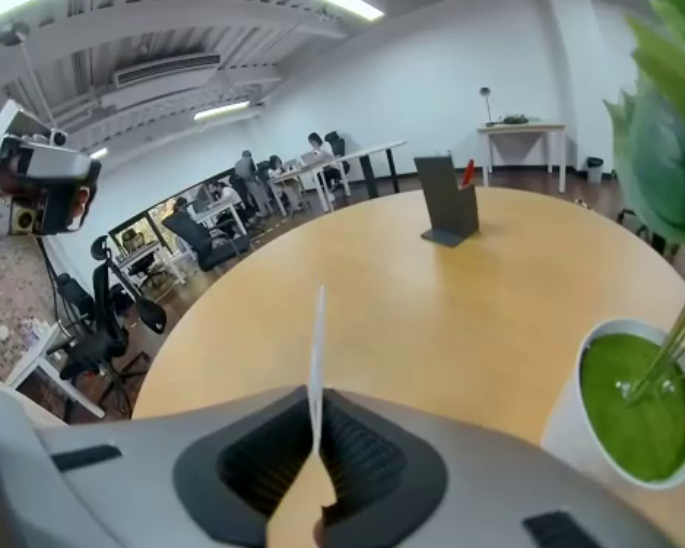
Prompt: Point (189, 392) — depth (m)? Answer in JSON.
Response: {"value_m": 0.270}

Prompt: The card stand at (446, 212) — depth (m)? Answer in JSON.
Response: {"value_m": 0.398}

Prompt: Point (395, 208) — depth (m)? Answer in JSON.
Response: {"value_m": 0.652}

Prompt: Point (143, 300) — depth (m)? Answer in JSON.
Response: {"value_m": 1.357}

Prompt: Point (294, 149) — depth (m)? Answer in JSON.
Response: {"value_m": 4.787}

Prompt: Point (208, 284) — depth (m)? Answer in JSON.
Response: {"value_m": 2.688}

